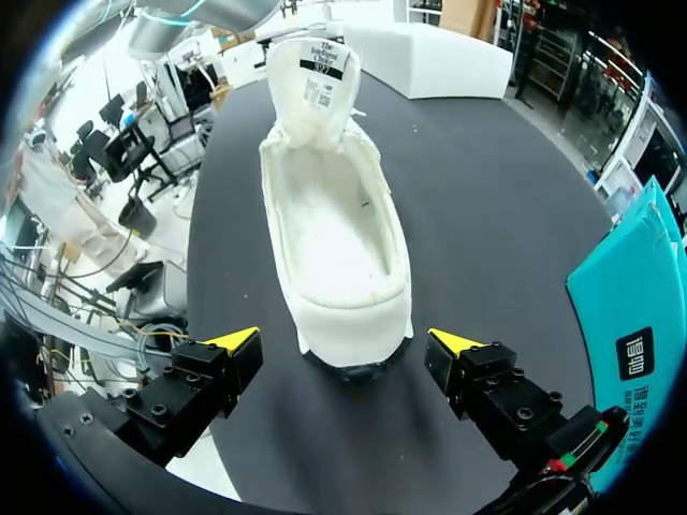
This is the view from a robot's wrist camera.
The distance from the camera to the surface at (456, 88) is 34.6 cm.
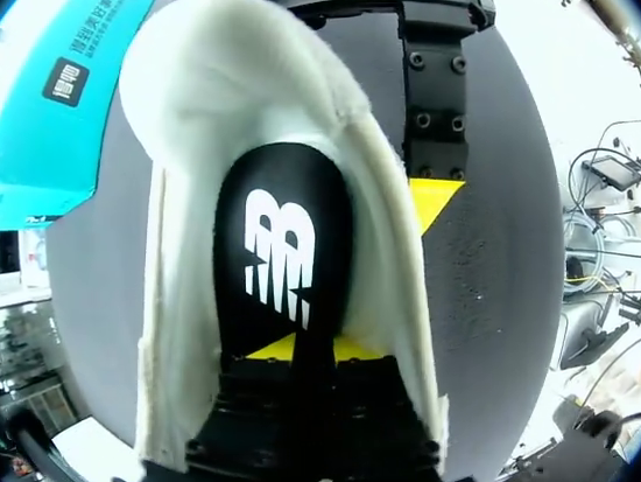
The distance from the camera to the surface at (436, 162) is 7.2 cm.
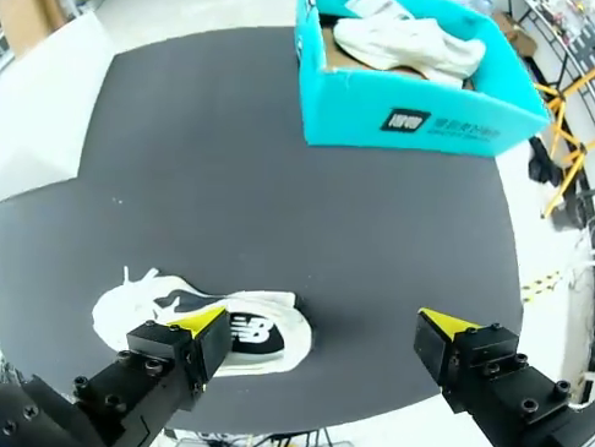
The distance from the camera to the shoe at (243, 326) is 27.6 cm.
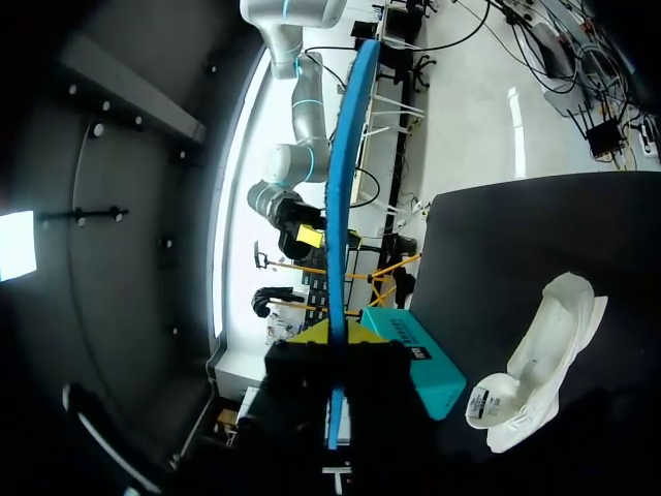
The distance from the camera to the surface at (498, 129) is 107.3 cm.
